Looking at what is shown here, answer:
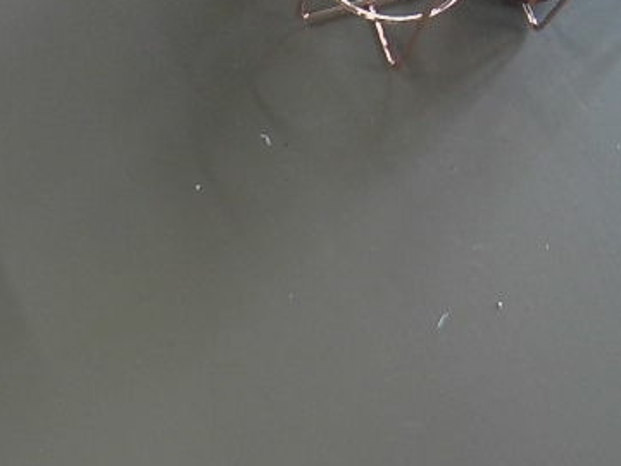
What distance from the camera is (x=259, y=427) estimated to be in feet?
1.343

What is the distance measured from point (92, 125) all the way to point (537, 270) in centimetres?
25.9

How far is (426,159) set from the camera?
0.457 meters

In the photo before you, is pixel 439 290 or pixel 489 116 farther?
pixel 489 116

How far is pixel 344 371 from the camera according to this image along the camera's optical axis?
0.421m

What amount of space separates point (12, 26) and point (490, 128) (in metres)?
0.280

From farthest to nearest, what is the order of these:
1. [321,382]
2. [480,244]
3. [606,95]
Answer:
[606,95]
[480,244]
[321,382]

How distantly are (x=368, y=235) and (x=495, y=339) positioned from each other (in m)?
0.088

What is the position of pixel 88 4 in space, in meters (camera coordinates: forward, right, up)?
(0.467, -0.129, 0.132)

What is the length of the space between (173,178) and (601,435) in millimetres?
268

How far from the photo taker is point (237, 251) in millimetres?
432

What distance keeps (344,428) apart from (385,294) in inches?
2.96

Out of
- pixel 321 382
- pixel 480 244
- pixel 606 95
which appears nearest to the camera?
pixel 321 382

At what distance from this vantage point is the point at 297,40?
0.472 meters

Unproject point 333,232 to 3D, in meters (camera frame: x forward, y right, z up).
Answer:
(0.440, 0.013, 0.000)

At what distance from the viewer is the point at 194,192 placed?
0.439m

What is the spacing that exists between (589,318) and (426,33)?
0.188m

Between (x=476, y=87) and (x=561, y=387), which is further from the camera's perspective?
(x=476, y=87)

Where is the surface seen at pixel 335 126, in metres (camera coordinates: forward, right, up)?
(0.458, 0.014, 0.060)

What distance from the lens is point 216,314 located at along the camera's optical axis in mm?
421

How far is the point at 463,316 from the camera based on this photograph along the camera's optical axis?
0.436 meters

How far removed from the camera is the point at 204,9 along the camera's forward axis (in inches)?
18.58

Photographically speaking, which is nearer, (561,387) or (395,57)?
(561,387)
